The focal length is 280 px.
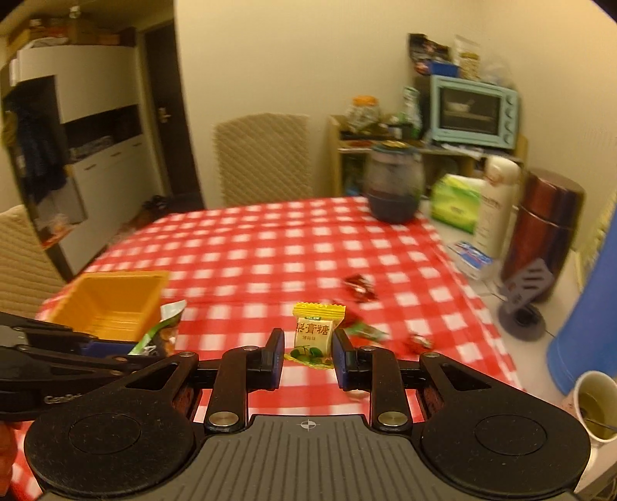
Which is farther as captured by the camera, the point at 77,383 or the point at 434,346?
the point at 434,346

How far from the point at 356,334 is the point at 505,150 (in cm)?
129.5

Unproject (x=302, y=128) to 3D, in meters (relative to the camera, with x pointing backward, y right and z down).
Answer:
(-1.158, -0.020, -0.601)

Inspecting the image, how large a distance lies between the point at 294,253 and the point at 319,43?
3.942ft

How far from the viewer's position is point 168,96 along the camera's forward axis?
2.559 metres

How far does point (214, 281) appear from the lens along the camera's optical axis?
1.566 ft

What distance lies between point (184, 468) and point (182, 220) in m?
0.758

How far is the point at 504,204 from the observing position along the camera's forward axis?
0.410 metres

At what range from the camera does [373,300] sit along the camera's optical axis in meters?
0.409

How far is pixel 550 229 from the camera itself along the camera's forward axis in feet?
1.003

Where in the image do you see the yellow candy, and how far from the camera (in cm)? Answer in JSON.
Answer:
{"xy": [314, 332], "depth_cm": 14.7}

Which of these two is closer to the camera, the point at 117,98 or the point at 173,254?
the point at 173,254

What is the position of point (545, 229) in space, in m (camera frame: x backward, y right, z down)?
(-0.313, 0.349, -0.053)

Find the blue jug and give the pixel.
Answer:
[586, 319]

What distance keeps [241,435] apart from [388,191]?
57.5cm

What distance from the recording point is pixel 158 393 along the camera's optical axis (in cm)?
6.2

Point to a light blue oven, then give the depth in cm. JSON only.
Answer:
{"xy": [472, 112], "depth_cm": 99.9}

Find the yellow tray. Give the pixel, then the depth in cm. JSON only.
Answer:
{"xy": [116, 296], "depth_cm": 41.2}

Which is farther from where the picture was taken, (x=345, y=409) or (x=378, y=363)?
(x=345, y=409)

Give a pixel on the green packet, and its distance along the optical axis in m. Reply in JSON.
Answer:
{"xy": [159, 332], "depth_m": 0.191}

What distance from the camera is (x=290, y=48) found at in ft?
3.648

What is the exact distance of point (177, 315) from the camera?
0.202m
